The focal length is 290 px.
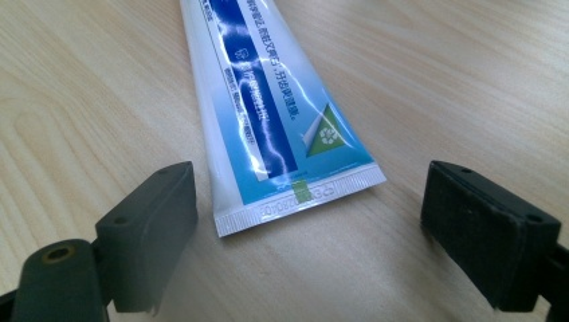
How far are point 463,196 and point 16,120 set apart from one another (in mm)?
169

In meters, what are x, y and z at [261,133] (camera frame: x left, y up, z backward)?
(0.008, 0.010, -0.103)

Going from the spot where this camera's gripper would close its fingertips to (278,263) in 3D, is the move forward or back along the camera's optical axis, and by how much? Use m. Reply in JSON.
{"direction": "back", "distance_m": 0.017}

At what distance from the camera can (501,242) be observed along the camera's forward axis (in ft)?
0.202

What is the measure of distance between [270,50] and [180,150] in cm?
5.3

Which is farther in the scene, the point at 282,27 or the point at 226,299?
the point at 282,27

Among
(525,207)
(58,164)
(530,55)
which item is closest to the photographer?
(525,207)

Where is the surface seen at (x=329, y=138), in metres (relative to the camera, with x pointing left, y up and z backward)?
(-0.016, 0.008, -0.103)

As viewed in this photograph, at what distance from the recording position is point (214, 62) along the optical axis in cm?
11.1

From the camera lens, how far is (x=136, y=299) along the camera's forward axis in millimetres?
61

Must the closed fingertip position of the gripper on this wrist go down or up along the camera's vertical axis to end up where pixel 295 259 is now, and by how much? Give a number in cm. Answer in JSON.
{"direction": "down", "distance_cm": 2.6}

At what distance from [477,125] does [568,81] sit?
0.056 m

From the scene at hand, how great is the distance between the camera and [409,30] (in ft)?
0.498

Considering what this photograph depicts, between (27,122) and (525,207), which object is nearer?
(525,207)

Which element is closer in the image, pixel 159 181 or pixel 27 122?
pixel 159 181

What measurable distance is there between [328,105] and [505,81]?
9.3 centimetres

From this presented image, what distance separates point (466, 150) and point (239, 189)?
0.298 feet

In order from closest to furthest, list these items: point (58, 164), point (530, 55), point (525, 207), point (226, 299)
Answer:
point (525, 207), point (226, 299), point (58, 164), point (530, 55)

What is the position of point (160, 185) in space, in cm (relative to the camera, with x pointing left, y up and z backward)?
(3.2, -0.6, -7.5)

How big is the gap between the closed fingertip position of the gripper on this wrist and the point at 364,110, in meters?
0.040

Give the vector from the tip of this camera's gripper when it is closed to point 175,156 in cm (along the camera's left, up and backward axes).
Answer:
(5.2, 0.8, -0.2)

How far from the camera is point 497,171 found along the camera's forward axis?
0.112 m

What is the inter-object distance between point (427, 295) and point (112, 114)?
0.139 m

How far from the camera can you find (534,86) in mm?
133

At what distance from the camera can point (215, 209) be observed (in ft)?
0.320

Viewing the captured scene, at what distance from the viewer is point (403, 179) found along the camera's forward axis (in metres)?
0.110

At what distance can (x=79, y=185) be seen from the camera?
0.356 feet
